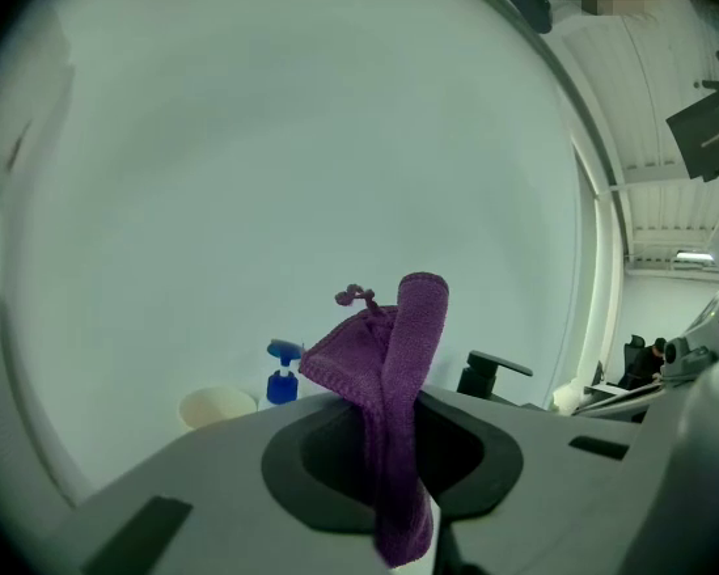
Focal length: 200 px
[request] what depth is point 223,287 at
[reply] 0.200 m.
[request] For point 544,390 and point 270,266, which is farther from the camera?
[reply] Point 544,390.
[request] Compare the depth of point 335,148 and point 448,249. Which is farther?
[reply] Point 448,249.
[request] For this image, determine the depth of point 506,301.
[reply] 0.364 m.
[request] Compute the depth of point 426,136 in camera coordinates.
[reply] 0.266 m.
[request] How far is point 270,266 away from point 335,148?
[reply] 0.170 m.
